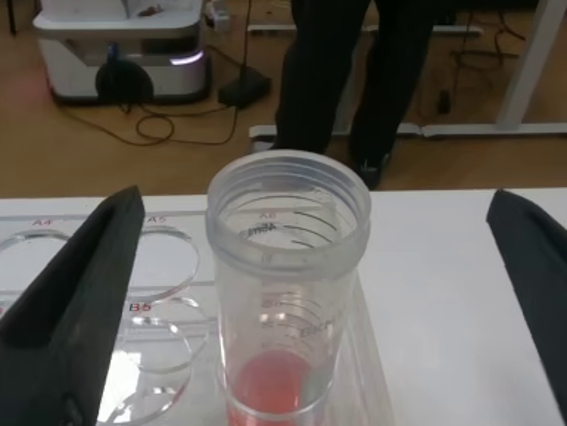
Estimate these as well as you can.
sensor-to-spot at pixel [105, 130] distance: 1.6 m
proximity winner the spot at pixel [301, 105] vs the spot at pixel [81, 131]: The spot at pixel [301, 105]
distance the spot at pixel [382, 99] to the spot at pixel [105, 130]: 1.0 m
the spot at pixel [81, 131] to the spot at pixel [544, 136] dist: 1.6 m
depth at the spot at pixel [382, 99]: 1.3 m
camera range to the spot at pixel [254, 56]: 2.1 m
